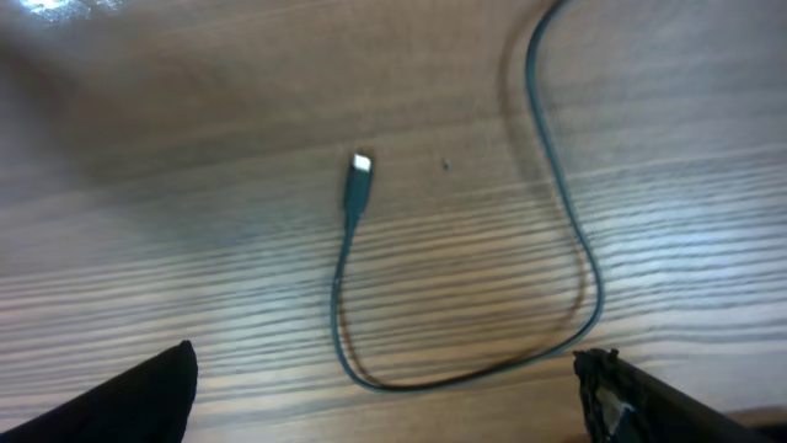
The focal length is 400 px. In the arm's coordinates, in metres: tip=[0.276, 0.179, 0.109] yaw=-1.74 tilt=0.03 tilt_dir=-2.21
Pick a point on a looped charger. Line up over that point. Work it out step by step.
Looped charger: at (354, 185)
Where the gripper would land: (383, 186)
Gap right in the image ≈ -0.014 m
Gap up in the image ≈ 0.002 m
Image right, in the arm's axes = (cos(yaw), sin(yaw)) = (cos(-1.74), sin(-1.74)) = (-0.168, -0.986)
Image up, in the arm's axes = (-sin(yaw), cos(yaw)) = (0.986, -0.168)
Move = gap right * image right + gap up * image up = -0.014 * (-0.168, -0.986) + 0.002 * (0.986, -0.168) = (0.004, 0.013) m
Target = tip + move = (0.276, 0.179) + (0.004, 0.013) = (0.280, 0.192) m
Length of the move = sqrt(0.004^2 + 0.013^2) = 0.014 m
Already lined up (within 0.02 m)? 0.014 < 0.02, so yes
